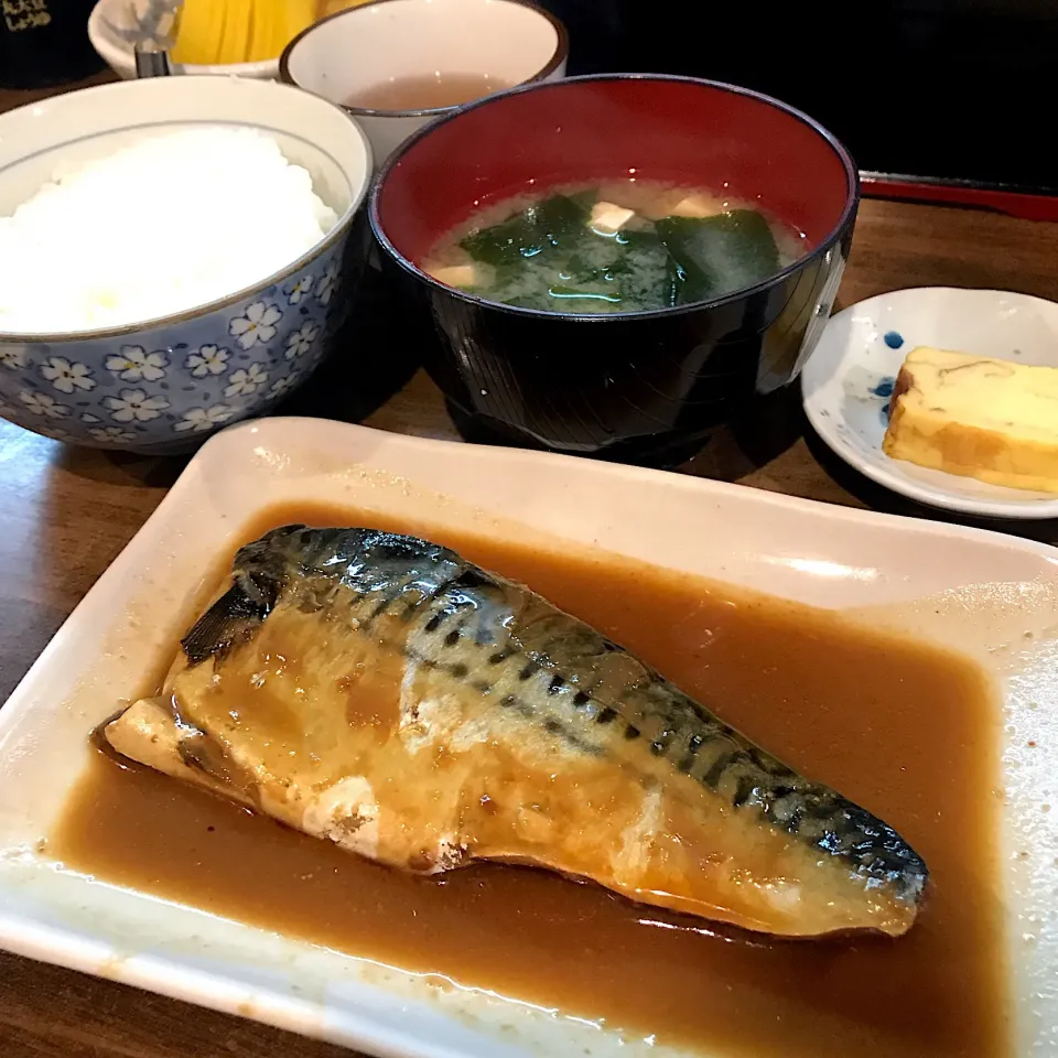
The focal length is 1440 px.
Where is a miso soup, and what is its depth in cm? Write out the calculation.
Position in the image: (614, 249)
Opposite edges: (425, 259), (806, 243)
Apparent span = √((806 − 425)² + (259 − 243)²) = 381 px
True span ≈ 9.2 cm
Distance = focal length × true span ÷ apparent span = 1440 × 9.2 ÷ 381 = 34.8 cm
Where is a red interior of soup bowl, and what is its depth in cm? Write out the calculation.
Position in the image: (614, 151)
Opposite edges: (386, 168), (839, 144)
Apparent span = √((839 − 386)² + (168 − 144)²) = 454 px
True span ≈ 11.1 cm
Distance = focal length × true span ÷ apparent span = 1440 × 11.1 ÷ 454 = 35.2 cm
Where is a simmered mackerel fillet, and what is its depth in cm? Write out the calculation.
Position in the image: (497, 741)
Opposite edges: (189, 636), (921, 889)
Apparent span = √((921 − 189)² + (889 − 636)²) = 774 px
True span ≈ 15.3 cm
Distance = focal length × true span ÷ apparent span = 1440 × 15.3 ÷ 774 = 28.5 cm
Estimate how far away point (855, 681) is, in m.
0.303
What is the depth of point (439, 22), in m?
0.410
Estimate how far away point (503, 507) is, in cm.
33.7
